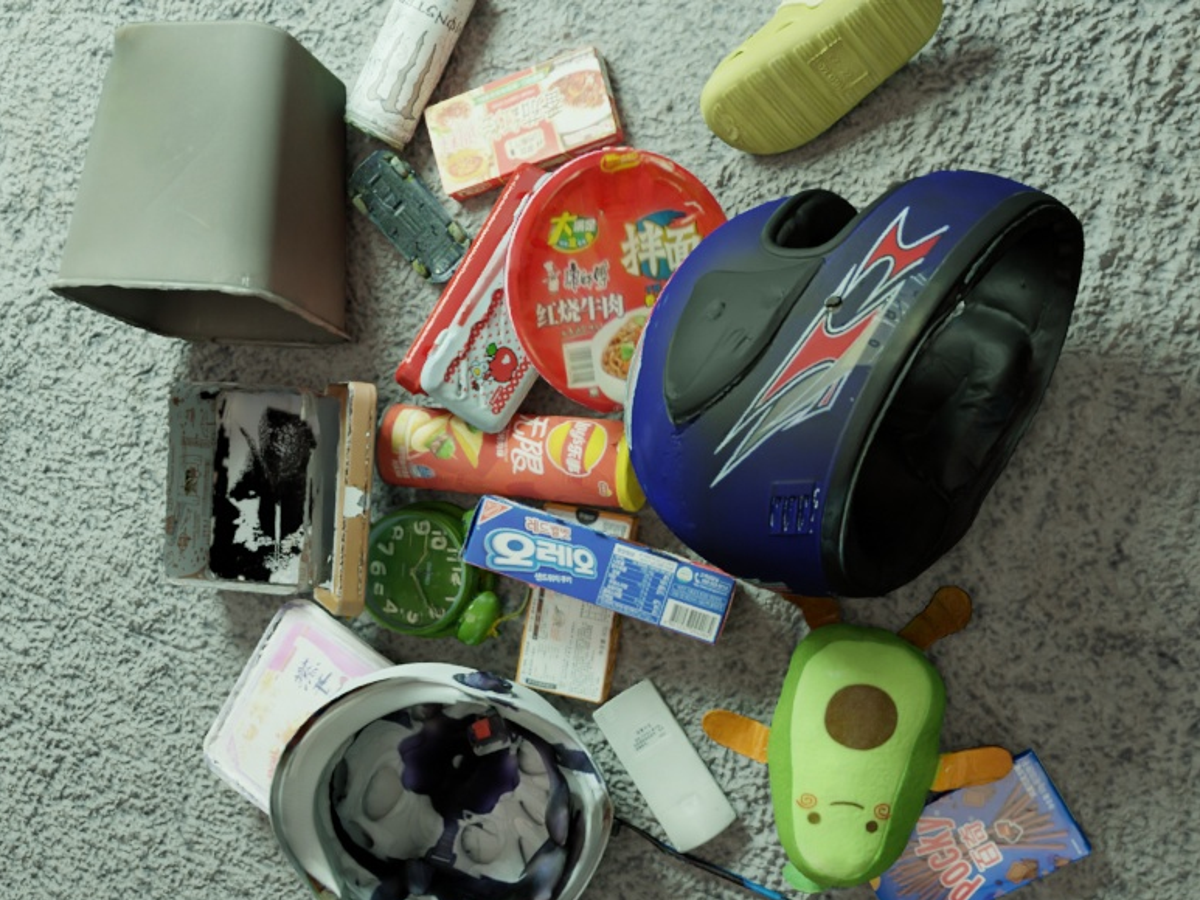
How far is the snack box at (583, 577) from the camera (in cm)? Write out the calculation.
Opposite edges: (471, 526), (728, 612)
True size ≈ 20.8 cm
Apparent size = √((728 − 471)² + (612 − 526)²) = 271 px
Focal length ≈ 1420 px
Distance = focal length × true size ÷ apparent size = 1420 × 20.8 ÷ 271 = 109.0 cm
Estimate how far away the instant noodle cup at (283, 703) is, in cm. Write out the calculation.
Opposite edges: (344, 624), (218, 776)
True size ≈ 16.8 cm
Apparent size = √((344 − 218)² + (776 − 624)²) = 197 px
Distance = focal length × true size ÷ apparent size = 1420 × 16.8 ÷ 197 = 121.1 cm
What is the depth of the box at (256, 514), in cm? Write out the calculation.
Opposite edges: (347, 381), (347, 618)
True size ≈ 19.4 cm
Apparent size = 618 − 381 = 237 px
Distance = focal length × true size ÷ apparent size = 1420 × 19.4 ÷ 237 = 116.2 cm
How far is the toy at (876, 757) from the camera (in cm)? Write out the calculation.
Opposite edges: (729, 749), (1005, 749)
True size ≈ 20.5 cm
Apparent size = 1005 − 729 = 276 px
Distance = focal length × true size ÷ apparent size = 1420 × 20.5 ÷ 276 = 105.5 cm
